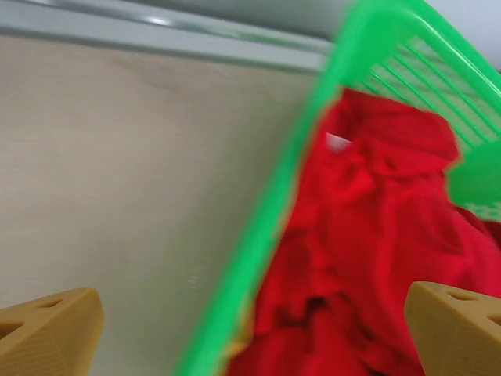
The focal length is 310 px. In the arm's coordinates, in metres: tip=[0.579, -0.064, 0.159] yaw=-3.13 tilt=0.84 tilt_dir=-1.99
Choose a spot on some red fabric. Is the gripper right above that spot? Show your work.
Red fabric: at (374, 226)
Going straight down, the gripper lands at: (211, 291)
Offset right in the image ≈ 0.089 m
Offset up in the image ≈ 0.032 m
Image right, in the arm's axes = (cos(yaw), sin(yaw)) = (cos(-3.13), sin(-3.13)) = (-1.000, -0.012)
Image up, in the arm's axes = (-sin(yaw), cos(yaw)) = (0.012, -1.000)
Move = offset right * image right + offset up * image up = 0.089 * (-1.000, -0.012) + 0.032 * (0.012, -1.000) = (-0.089, -0.033) m
Target = tip + move = (0.579, -0.064) + (-0.089, -0.033) = (0.490, -0.097) m
Distance to move = sqrt((-0.089)^2 + (-0.033)^2) = 0.095 m
Lined up (within 0.02 m)? 0.095 >= 0.02, so no
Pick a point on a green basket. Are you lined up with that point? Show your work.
Green basket: at (397, 51)
Going straight down, the gripper lands at: (211, 291)
Offset right in the image ≈ 0.163 m
Offset up in the image ≈ 0.191 m
Image right, in the arm's axes = (cos(yaw), sin(yaw)) = (cos(-3.13), sin(-3.13)) = (-1.000, -0.012)
Image up, in the arm's axes = (-sin(yaw), cos(yaw)) = (0.012, -1.000)
Move = offset right * image right + offset up * image up = 0.163 * (-1.000, -0.012) + 0.191 * (0.012, -1.000) = (-0.161, -0.193) m
Target = tip + move = (0.579, -0.064) + (-0.161, -0.193) = (0.418, -0.257) m
Distance to move = sqrt((-0.161)^2 + (-0.193)^2) = 0.251 m
Lined up (within 0.02 m)? 0.251 >= 0.02, so no
